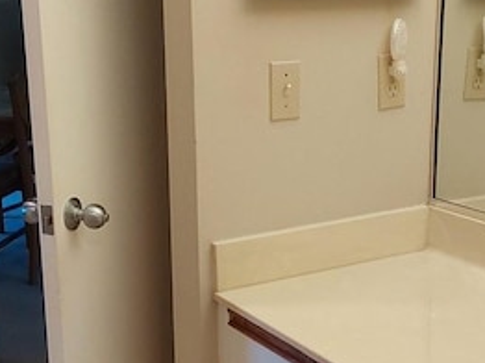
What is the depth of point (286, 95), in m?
1.677
